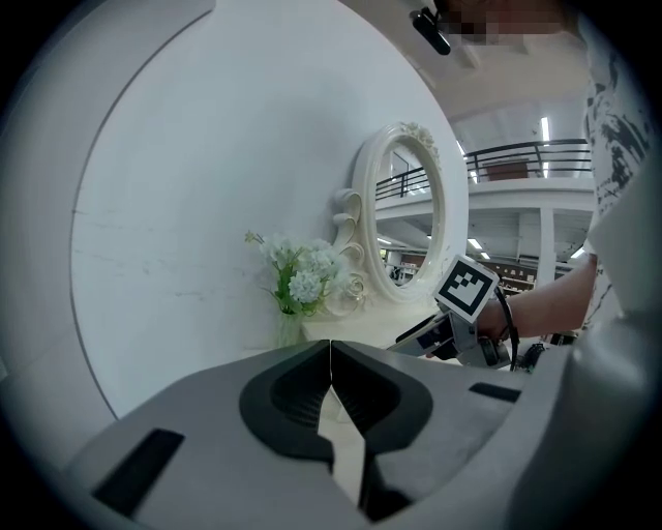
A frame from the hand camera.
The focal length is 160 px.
Q: Check whether the distance from the camera to pixel x=236, y=190 exceeds 20 cm.
A: Yes
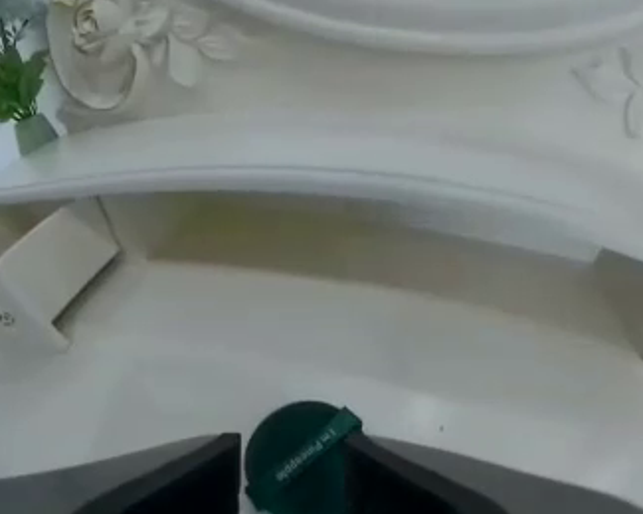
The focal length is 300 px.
Q: Check whether the distance from the camera to pixel x=471, y=135 exceeds 26 cm.
A: No
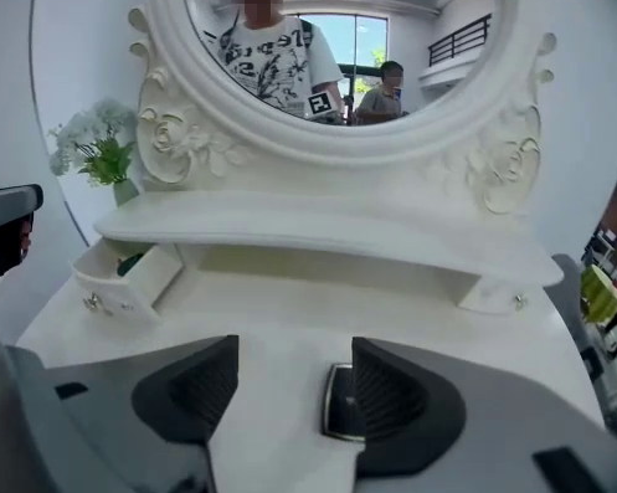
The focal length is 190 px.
Q: Check whether the distance from the camera to pixel x=198, y=137 exceeds 10 cm.
A: Yes
